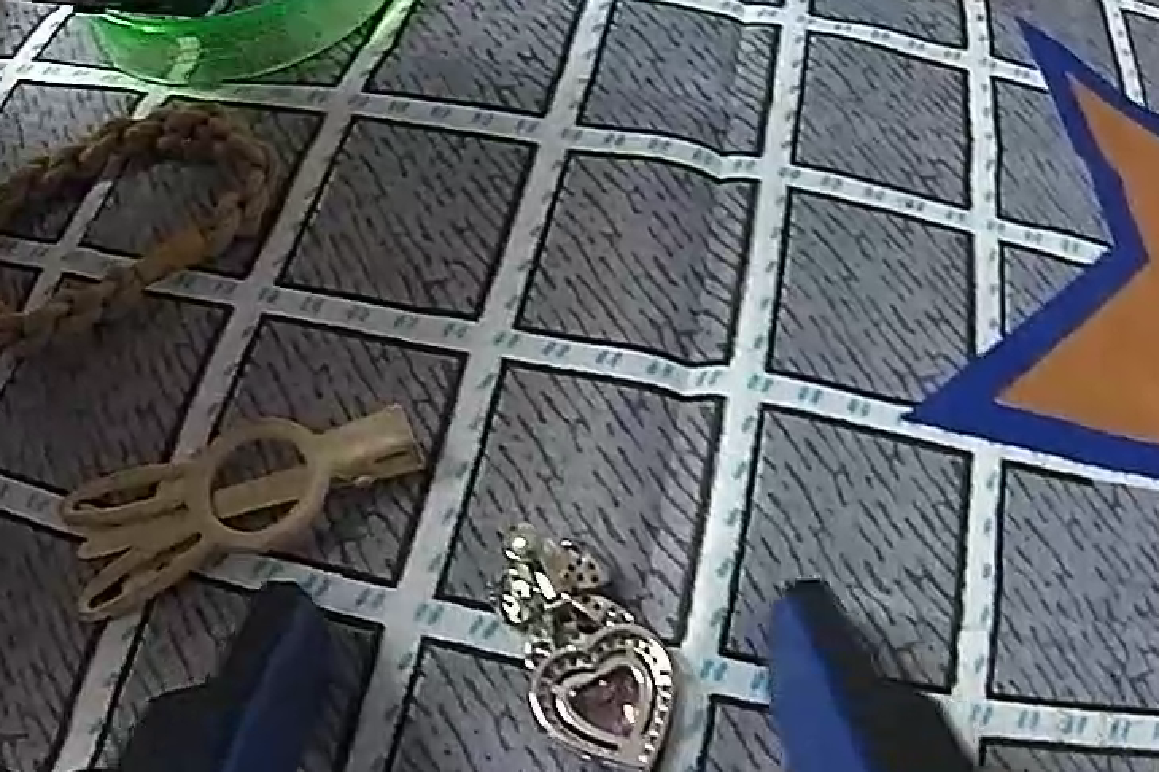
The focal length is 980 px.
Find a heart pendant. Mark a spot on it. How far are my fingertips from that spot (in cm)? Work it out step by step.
Where the fingertips would meet: at (547, 633), depth ≈ 12.9 cm
Heart pendant: at (595, 674), depth ≈ 12.0 cm
Forward = object depth − fingertip depth = 12.0 − 12.9 = -0.9 cm
Right of the fingertips ≈ 0.6 cm
Down from the fingertips ≈ 0.3 cm
Straight-line distance = √(forward² + right² + down²) = √((-0.9)² + 0.6² + 0.3²) = 1.1 cm
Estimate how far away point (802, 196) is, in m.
0.16
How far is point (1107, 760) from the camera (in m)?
0.11
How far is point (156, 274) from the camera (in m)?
0.15
